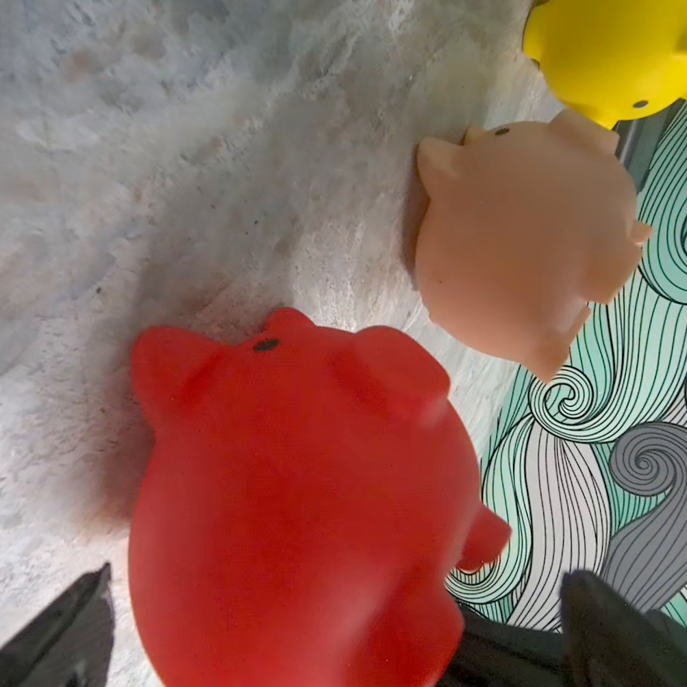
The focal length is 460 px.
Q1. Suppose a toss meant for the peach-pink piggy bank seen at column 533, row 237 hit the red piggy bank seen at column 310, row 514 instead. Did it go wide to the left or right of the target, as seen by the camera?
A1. left

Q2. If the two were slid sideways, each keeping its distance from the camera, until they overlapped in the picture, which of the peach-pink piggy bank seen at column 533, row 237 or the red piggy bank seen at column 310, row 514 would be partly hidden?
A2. the peach-pink piggy bank

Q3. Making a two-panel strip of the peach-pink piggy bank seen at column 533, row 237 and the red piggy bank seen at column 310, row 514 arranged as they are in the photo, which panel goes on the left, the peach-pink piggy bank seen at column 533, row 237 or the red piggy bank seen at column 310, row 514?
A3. the red piggy bank

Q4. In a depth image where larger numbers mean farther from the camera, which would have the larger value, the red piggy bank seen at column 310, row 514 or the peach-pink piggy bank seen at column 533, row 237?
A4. the peach-pink piggy bank

